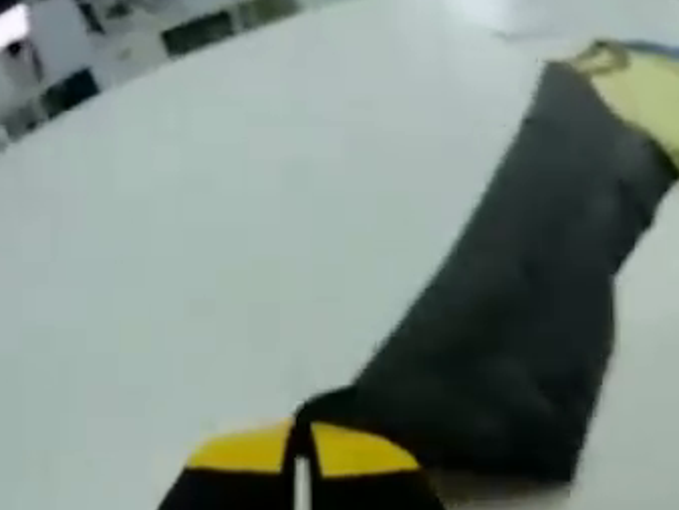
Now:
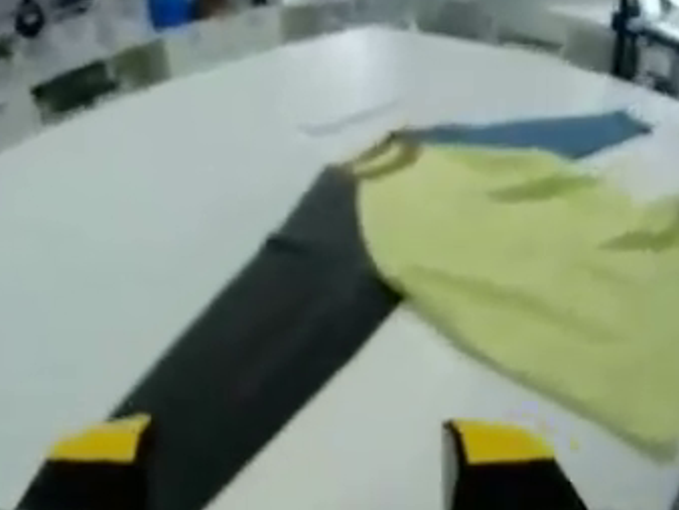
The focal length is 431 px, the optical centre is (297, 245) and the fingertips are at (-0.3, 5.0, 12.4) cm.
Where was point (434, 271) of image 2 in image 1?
out of view
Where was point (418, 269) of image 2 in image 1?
out of view
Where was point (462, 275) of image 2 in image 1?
out of view
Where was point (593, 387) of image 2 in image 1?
out of view
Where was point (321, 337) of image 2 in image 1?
[622, 207]
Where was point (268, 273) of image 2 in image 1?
[543, 147]
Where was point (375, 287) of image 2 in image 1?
[658, 163]
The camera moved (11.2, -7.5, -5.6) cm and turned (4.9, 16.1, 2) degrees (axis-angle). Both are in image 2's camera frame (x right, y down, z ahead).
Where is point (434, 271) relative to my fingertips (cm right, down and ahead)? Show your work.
In image 1: out of view, so can't triangulate
Estimated depth ~ 33.2 cm
Right of the camera ~ 11.0 cm
Down from the camera ~ 2.1 cm
From the fingertips = (right, down, depth) - fingertips = (11.0, 2.1, 33.2) - (-0.3, 5.0, 12.4) = (11.3, -2.9, 20.8) cm
If I closed now, would that point be between the fingertips? no
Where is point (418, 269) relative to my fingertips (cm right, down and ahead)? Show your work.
In image 1: out of view, so can't triangulate
Estimated depth ~ 33.5 cm
Right of the camera ~ 9.7 cm
Down from the camera ~ 1.9 cm
From the fingertips = (right, down, depth) - fingertips = (9.7, 1.9, 33.5) - (-0.3, 5.0, 12.4) = (10.0, -3.1, 21.1) cm
If I closed now, would that point be between the fingertips? no
